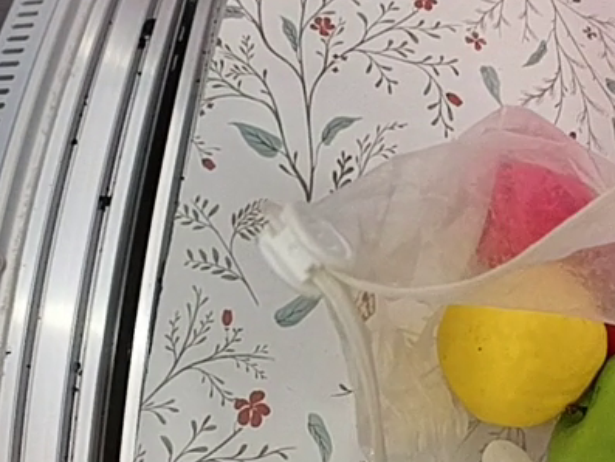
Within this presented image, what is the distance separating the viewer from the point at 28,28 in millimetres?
318

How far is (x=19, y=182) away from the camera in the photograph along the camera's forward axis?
0.284m

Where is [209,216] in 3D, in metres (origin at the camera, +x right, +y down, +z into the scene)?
(-0.053, -0.008, 0.285)

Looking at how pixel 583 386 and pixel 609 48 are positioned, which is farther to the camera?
pixel 609 48

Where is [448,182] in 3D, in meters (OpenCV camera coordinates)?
(0.079, -0.028, 0.290)

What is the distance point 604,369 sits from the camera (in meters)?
0.215

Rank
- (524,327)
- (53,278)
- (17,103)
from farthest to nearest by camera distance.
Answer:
1. (17,103)
2. (53,278)
3. (524,327)

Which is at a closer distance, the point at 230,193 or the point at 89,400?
the point at 89,400

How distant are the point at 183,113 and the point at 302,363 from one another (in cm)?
16.1

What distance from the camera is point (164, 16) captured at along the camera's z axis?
32.5 centimetres

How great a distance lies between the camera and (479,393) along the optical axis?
0.221m

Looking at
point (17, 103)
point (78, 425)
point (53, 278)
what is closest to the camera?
point (78, 425)

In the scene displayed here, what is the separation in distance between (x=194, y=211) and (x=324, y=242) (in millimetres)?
73

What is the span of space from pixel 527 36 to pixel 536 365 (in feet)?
0.795

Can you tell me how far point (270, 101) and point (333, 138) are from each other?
0.145 ft

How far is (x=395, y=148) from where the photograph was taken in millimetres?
304

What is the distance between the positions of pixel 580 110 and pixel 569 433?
21.5 cm

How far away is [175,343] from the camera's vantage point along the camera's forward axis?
264mm

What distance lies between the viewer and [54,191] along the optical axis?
28.4 cm

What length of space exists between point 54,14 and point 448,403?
35.4 cm

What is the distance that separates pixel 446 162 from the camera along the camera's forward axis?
0.297 meters

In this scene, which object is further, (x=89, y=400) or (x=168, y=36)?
(x=168, y=36)

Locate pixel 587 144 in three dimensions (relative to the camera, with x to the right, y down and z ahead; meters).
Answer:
(0.186, -0.058, 0.315)
